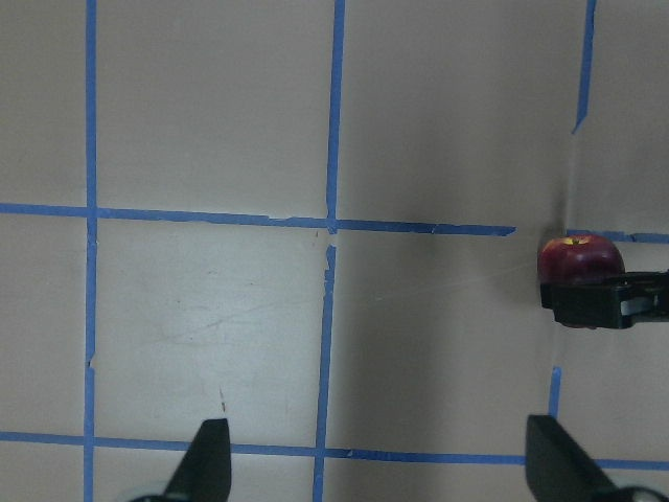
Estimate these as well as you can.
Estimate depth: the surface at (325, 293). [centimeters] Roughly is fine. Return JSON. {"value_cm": 49}
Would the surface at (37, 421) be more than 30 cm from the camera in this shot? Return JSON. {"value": true}
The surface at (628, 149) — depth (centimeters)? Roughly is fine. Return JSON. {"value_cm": 48}
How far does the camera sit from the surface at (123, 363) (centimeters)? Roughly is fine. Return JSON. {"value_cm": 49}
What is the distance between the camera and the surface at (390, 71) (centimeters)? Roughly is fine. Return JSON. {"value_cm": 47}
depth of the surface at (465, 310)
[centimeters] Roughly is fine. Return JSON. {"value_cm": 49}
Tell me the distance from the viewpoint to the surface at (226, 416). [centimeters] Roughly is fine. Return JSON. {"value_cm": 50}
